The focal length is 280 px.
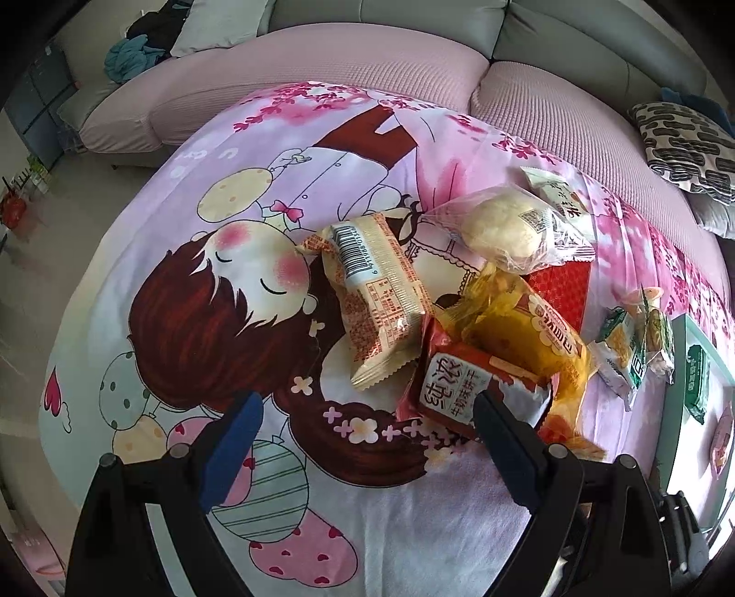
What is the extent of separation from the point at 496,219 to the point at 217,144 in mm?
281

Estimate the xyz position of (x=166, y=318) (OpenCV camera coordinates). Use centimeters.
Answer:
(-14.2, 0.2, 16.4)

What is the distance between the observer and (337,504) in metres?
0.135

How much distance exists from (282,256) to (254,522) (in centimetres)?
17.6

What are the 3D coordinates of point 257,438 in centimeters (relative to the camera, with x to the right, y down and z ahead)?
(-6.5, 7.3, 14.8)

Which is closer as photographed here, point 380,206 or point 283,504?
point 283,504

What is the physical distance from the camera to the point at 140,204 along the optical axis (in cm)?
20.3

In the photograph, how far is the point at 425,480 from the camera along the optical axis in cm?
14.2

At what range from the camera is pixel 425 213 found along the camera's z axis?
7.95 inches

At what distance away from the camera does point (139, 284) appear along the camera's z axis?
172mm

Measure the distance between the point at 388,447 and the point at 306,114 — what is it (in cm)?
32.6

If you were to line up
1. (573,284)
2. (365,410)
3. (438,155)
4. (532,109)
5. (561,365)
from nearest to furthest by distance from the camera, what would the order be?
(561,365) < (365,410) < (573,284) < (438,155) < (532,109)

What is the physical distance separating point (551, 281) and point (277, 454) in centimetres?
22.2

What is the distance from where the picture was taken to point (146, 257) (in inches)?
7.10

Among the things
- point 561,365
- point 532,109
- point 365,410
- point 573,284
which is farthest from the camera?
point 532,109

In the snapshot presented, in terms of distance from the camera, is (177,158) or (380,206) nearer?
(380,206)

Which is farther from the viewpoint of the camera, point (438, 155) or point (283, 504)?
point (438, 155)

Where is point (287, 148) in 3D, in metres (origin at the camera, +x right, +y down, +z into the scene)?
(-0.073, -0.157, 0.222)

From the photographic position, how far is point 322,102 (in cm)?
26.2

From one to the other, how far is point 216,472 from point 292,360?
10.1cm

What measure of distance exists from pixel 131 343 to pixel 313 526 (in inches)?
7.06

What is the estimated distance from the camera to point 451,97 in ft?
1.074

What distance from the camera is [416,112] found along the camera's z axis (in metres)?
0.258
